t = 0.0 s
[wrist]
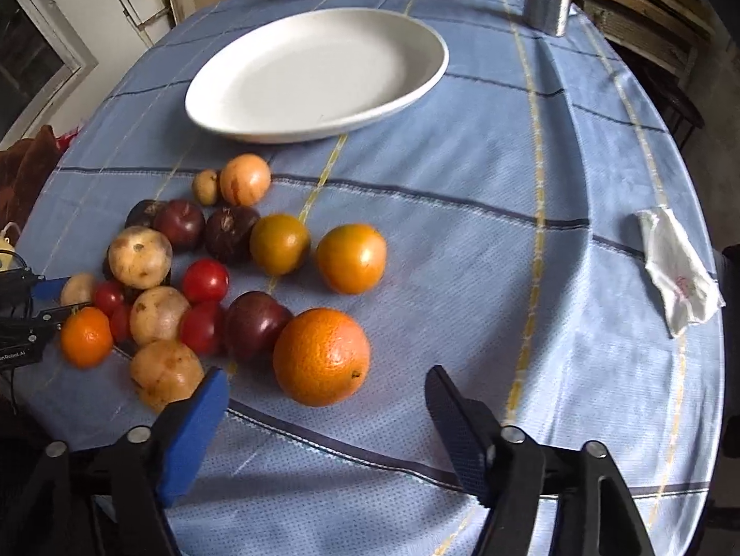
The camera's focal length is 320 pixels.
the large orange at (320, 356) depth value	13.4 cm
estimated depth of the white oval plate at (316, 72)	27.1 cm
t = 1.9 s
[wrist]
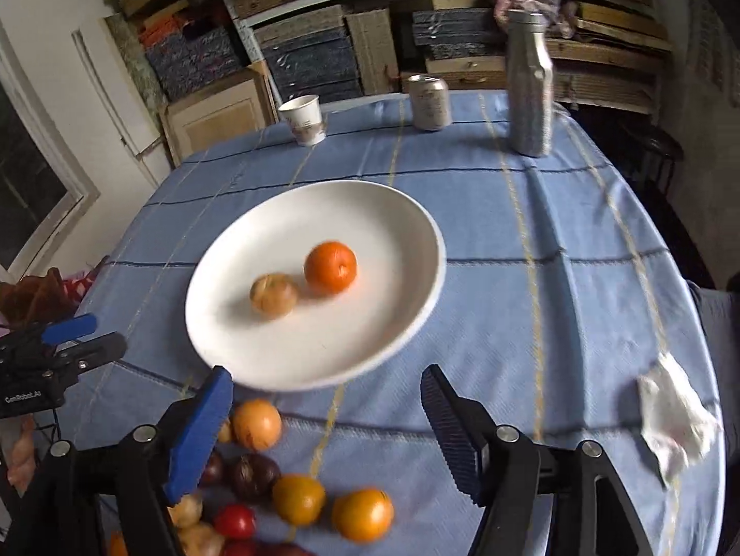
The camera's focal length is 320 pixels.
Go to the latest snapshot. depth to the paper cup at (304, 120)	50.7 cm
